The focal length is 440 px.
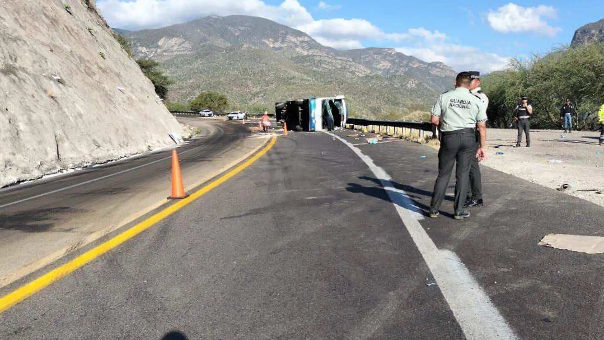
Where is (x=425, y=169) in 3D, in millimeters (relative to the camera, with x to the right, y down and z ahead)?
(3011, -23, 10641)

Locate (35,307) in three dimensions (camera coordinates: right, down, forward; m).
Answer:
(-2.07, 1.07, 3.41)

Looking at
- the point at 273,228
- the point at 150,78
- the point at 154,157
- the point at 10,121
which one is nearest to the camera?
the point at 273,228

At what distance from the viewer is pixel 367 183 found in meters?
8.70

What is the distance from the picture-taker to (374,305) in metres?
3.26

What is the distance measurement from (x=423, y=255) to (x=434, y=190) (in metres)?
1.80

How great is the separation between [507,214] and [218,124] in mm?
49213

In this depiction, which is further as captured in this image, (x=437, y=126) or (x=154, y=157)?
(x=154, y=157)

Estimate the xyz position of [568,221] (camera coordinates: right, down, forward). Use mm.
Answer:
(3256, 634, 5352)

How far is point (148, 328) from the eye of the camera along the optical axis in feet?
9.94

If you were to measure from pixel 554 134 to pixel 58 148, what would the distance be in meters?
23.2

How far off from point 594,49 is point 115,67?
3092 centimetres

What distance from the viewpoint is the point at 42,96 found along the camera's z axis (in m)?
16.5

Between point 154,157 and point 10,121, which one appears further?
point 154,157

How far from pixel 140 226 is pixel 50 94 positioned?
46.5 ft

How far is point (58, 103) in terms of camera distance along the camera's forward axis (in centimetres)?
1717

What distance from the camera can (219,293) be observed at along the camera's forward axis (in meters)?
3.59

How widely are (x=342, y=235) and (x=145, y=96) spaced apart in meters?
26.0

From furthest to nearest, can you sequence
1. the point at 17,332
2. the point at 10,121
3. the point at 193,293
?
1. the point at 10,121
2. the point at 193,293
3. the point at 17,332

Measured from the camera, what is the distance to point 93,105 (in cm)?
1981

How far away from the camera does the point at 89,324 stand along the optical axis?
3.13 metres

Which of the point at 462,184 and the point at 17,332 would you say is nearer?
the point at 17,332

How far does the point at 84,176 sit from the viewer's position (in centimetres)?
1227
